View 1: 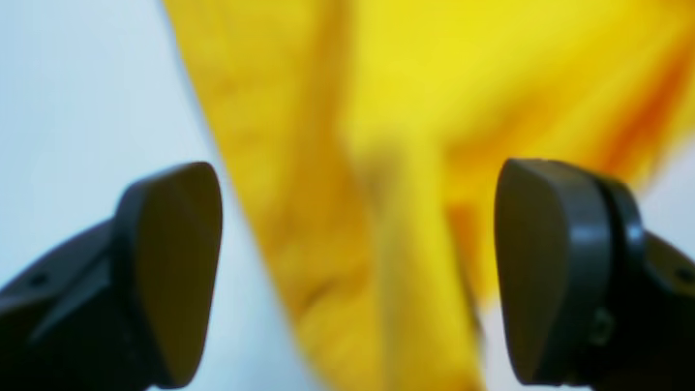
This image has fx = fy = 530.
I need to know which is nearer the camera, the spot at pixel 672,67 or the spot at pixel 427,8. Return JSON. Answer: {"value": "spot at pixel 672,67"}
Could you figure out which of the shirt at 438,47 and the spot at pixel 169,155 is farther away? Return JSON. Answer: {"value": "spot at pixel 169,155"}
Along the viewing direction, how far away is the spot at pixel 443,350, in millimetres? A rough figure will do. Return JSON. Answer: {"value_mm": 182}
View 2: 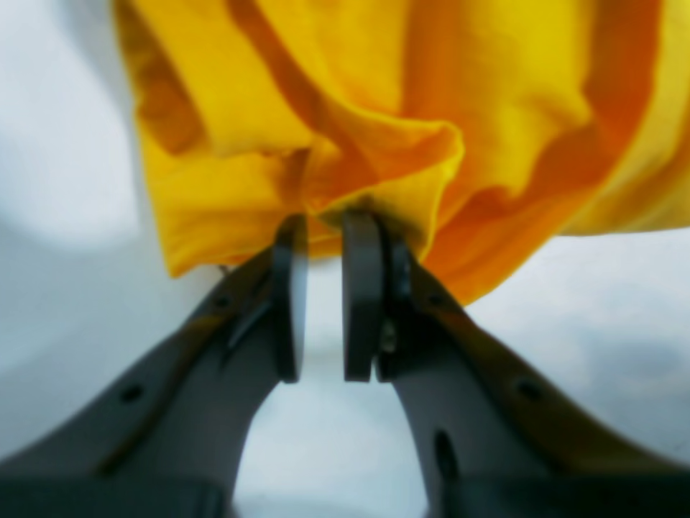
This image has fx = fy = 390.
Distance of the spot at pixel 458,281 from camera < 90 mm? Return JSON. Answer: {"value": false}
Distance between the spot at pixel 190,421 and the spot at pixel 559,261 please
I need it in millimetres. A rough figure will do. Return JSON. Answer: {"value_mm": 152}
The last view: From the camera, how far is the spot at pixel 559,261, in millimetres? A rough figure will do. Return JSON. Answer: {"value_mm": 162}
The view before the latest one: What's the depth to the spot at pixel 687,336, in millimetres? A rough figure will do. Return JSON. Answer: {"value_mm": 67}
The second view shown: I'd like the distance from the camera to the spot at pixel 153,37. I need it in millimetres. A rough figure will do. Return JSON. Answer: {"value_mm": 130}
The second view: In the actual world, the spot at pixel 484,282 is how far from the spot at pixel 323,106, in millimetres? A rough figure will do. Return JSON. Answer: {"value_mm": 85}
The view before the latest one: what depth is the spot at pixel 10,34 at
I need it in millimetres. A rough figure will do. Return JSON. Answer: {"value_mm": 282}
